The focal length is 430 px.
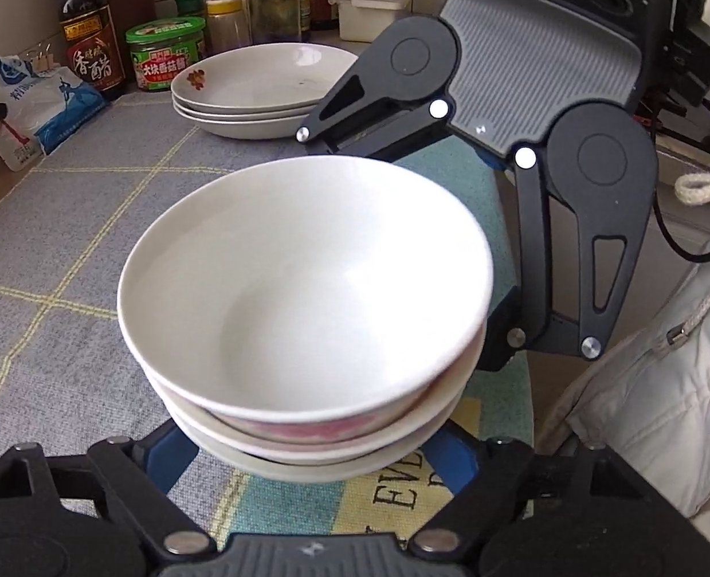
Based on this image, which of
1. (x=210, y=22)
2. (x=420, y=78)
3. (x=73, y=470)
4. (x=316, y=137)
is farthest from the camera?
(x=210, y=22)

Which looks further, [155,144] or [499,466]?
[155,144]

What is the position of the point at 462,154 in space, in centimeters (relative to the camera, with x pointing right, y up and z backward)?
(9.2, 11.3, -34.2)

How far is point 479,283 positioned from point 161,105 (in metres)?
0.440

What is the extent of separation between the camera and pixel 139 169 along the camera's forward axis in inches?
12.52

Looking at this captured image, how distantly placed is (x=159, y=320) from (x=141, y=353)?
0.082 ft

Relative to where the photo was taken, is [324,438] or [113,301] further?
[113,301]

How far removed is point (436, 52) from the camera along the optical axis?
0.149 m

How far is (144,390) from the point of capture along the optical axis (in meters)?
0.181

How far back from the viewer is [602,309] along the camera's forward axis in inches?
4.85

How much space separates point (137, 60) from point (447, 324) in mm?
507

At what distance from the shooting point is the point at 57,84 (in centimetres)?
35.5

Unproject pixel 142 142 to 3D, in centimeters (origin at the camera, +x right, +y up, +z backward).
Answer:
(-19.7, 14.1, -35.2)

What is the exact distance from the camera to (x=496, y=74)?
0.451 ft

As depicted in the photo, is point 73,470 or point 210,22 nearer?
point 73,470

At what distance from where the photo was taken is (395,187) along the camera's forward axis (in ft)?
0.478

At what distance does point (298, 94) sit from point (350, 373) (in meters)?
0.351

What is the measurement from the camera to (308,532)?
14.4 cm

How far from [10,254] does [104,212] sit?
0.276 feet

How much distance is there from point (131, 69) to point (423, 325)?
1.812 ft

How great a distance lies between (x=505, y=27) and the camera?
13.1cm

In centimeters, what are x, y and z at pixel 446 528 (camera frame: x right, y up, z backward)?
(1.6, -3.9, -6.2)

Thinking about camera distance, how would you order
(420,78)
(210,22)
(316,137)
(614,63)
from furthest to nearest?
(210,22)
(316,137)
(420,78)
(614,63)
